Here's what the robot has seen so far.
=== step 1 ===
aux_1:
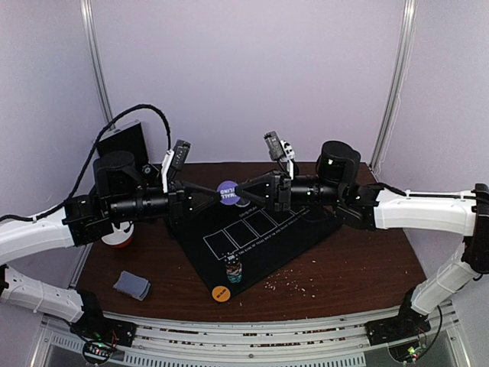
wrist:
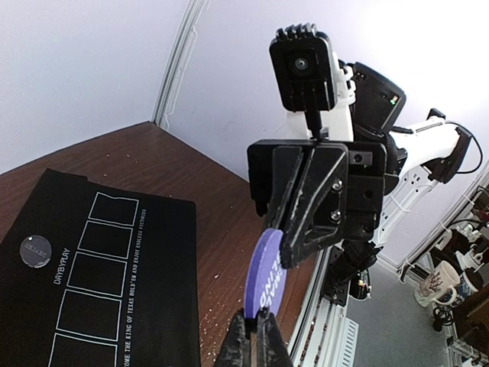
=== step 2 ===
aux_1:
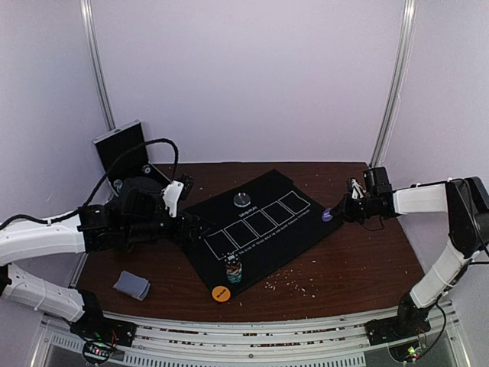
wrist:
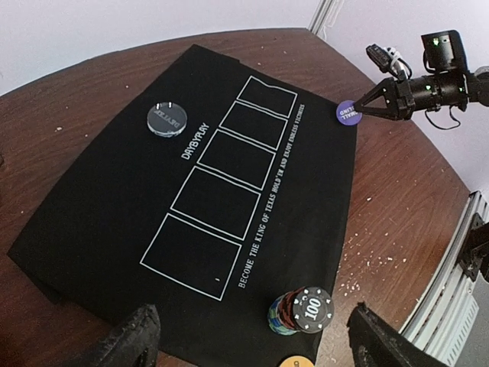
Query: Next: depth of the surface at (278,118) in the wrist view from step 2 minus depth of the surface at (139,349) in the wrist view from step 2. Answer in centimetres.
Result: 34.6 cm
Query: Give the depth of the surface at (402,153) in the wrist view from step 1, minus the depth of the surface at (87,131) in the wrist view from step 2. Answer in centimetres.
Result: -4.2 cm
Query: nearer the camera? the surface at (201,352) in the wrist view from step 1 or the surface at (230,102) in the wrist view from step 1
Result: the surface at (201,352) in the wrist view from step 1
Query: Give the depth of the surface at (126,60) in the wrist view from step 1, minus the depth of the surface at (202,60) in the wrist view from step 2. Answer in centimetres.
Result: 15.8 cm
